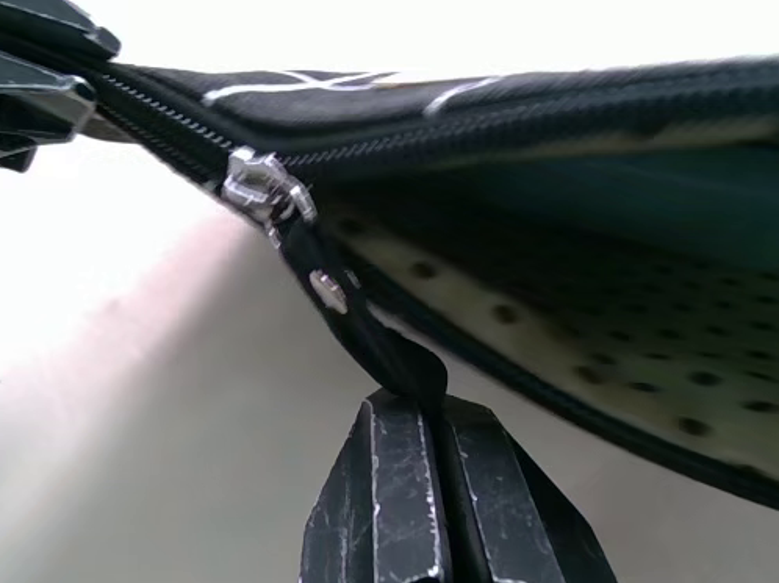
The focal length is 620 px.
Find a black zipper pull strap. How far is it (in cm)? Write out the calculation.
Pixel: (258, 186)
Edges: (233, 153), (438, 410)
Apparent size = √((438 − 233)² + (410 − 153)²) = 329 px
Real size ≈ 4.6 cm
Depth = focal length × real size ÷ apparent size = 620 × 4.6 ÷ 329 = 8.7 cm
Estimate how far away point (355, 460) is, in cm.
7.1
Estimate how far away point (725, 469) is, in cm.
7.6
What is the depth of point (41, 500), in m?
0.169
